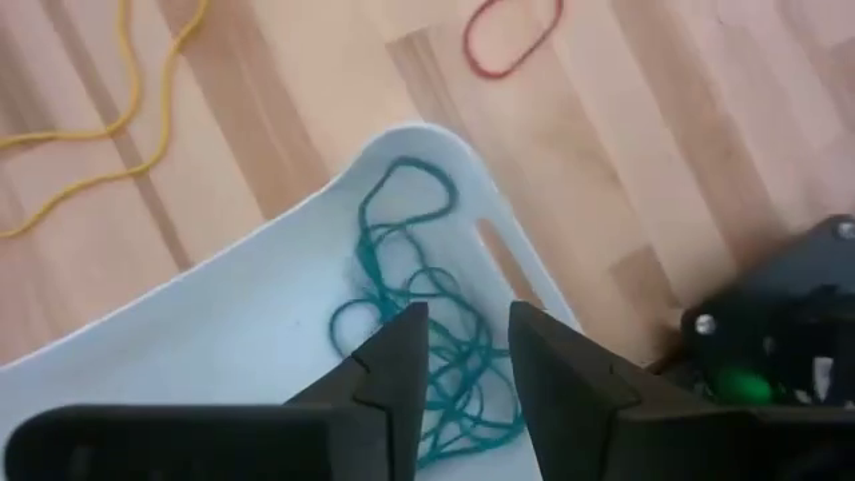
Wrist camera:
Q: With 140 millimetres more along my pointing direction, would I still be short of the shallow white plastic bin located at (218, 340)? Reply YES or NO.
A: NO
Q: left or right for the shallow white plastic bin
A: Left!
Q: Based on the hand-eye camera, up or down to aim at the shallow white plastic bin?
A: Down, in the camera frame.
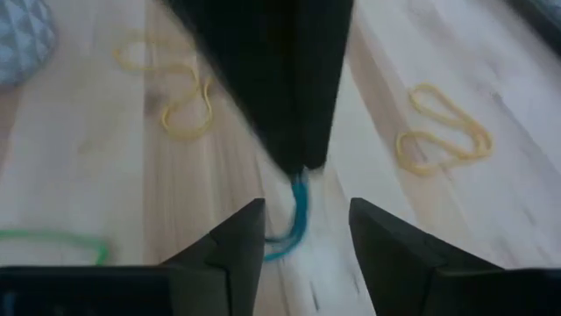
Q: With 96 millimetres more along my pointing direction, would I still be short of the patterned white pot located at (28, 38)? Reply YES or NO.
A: YES
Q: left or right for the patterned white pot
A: Left!
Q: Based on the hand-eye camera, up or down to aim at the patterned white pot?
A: Up, in the camera frame.
